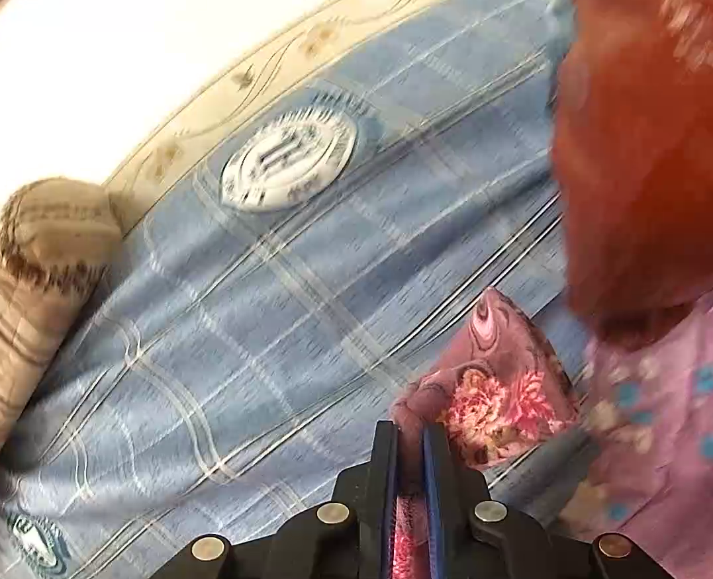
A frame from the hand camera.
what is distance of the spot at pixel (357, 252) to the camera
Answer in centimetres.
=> 34 centimetres
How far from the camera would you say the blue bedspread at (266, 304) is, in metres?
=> 0.34 metres
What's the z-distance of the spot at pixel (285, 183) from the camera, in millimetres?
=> 360 millimetres
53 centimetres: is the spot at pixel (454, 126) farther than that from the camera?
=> no
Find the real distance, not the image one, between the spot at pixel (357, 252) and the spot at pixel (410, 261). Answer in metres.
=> 0.05 metres
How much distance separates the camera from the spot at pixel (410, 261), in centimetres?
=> 35 centimetres
